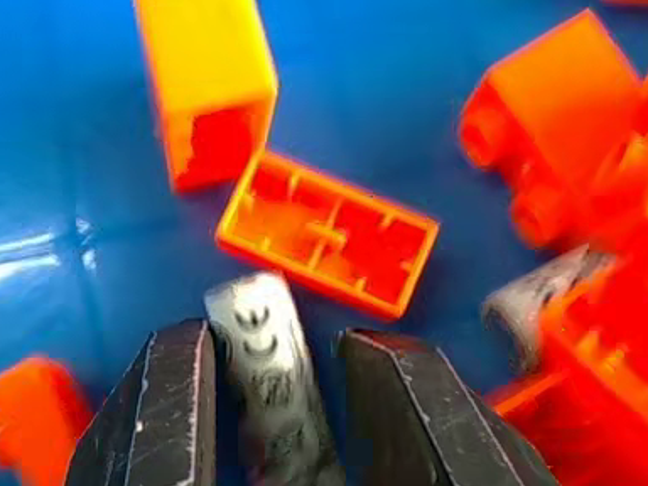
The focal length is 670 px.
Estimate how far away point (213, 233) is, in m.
0.11
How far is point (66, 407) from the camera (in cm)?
9.6
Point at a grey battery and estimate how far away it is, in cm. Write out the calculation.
Location: (299, 481)
Edges: (247, 441), (325, 417)
Apparent size = √((325 - 247)² + (441 - 417)²) = 82 px
True size ≈ 1.3 cm
Distance = focal length · true size / apparent size = 670 · 1.3 / 82 = 10.6 cm
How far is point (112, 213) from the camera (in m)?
0.11
